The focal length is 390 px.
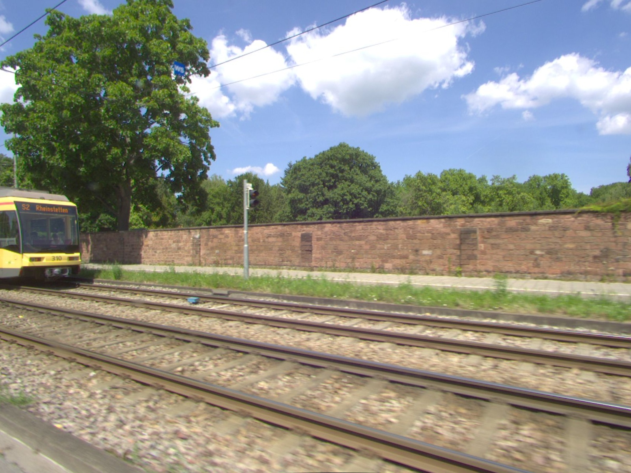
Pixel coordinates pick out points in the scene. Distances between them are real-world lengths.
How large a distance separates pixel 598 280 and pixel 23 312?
15.4m

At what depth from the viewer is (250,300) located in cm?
991

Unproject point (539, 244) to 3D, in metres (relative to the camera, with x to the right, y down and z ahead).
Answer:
(7.13, 0.25, 11.98)

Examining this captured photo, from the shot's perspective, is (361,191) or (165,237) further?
(361,191)

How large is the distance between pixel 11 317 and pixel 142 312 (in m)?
2.74

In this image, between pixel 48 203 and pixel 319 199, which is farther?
pixel 319 199

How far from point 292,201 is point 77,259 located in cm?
4923

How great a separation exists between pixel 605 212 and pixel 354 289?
7790mm

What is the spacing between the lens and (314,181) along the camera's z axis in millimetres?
61044

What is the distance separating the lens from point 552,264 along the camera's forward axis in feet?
38.5

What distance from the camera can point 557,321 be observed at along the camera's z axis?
664cm

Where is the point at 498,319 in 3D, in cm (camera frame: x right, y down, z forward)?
(348, 151, 718)

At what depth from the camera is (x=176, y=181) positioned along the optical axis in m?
26.6

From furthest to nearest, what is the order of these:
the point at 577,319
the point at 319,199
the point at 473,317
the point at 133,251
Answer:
the point at 319,199 > the point at 133,251 > the point at 473,317 > the point at 577,319

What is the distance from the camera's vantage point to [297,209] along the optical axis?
204 feet

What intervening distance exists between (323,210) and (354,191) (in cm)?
545

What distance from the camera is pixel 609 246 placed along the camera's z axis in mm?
10934

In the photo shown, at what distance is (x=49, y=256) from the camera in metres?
13.7

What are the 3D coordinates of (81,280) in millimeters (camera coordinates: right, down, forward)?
(-9548, 1741, 16290)

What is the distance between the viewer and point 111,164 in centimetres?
2278

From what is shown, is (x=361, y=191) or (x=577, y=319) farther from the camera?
(x=361, y=191)

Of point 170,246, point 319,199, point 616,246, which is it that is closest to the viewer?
point 616,246

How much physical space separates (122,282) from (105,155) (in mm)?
10594
